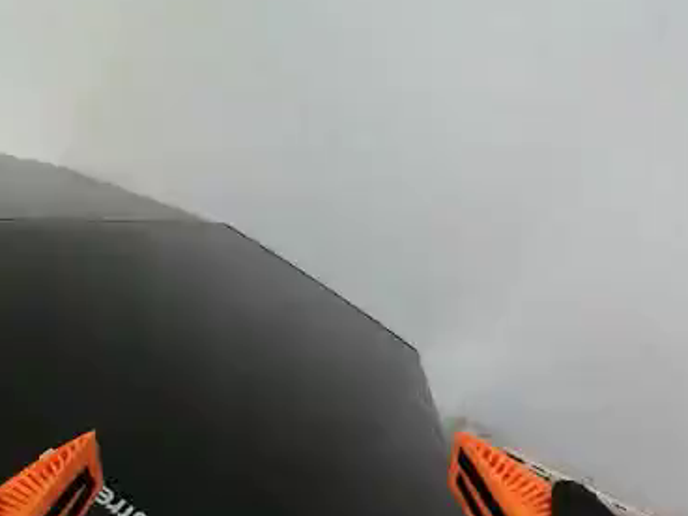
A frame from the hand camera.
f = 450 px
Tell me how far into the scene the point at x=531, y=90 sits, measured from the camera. 844 millimeters
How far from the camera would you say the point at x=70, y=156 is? 910 millimeters
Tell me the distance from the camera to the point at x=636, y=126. 837 millimeters
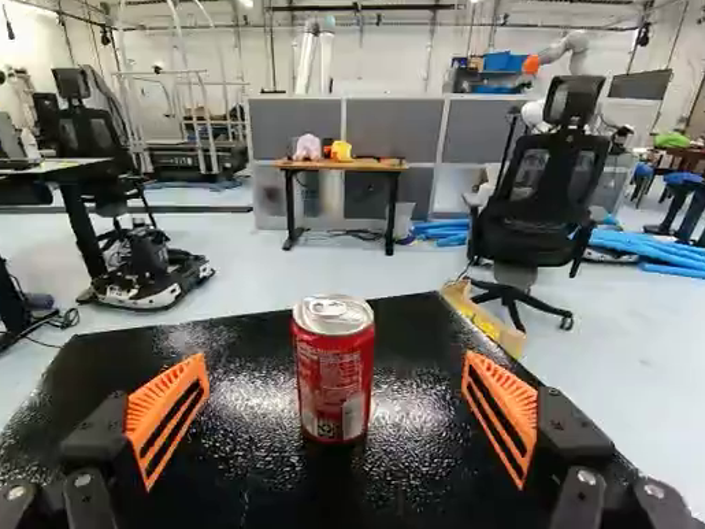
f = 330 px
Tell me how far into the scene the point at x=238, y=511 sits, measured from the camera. 194 millimeters
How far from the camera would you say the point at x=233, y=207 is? 4023 millimeters
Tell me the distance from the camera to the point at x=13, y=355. 1421 millimeters
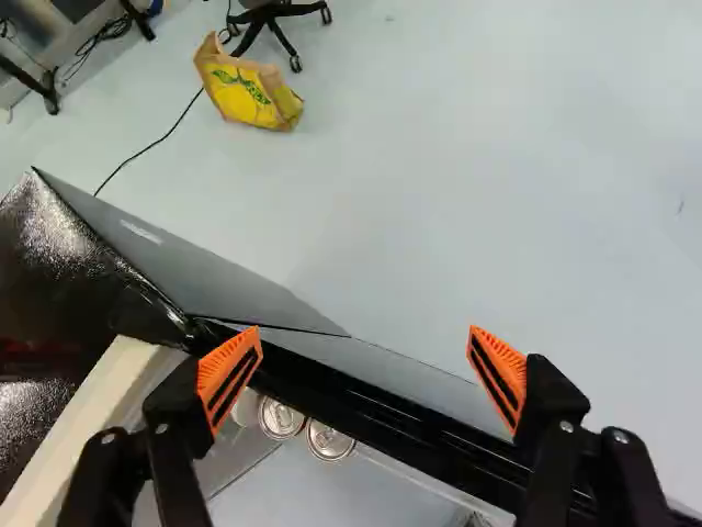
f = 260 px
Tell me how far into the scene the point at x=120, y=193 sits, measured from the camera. 1445 millimeters
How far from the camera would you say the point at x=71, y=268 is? 297 millimeters
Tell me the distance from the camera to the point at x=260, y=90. 1183 millimeters
